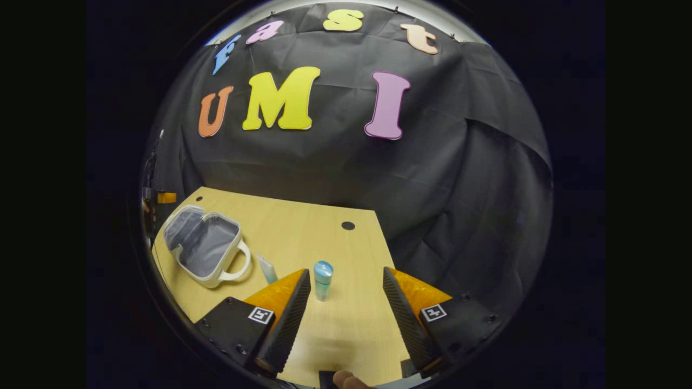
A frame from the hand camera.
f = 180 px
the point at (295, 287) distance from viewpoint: 12 centimetres
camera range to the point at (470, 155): 69 centimetres
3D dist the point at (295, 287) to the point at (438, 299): 10 centimetres
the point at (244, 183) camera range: 77 centimetres
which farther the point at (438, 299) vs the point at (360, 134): the point at (360, 134)
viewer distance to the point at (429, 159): 72 centimetres
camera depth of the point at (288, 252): 55 centimetres
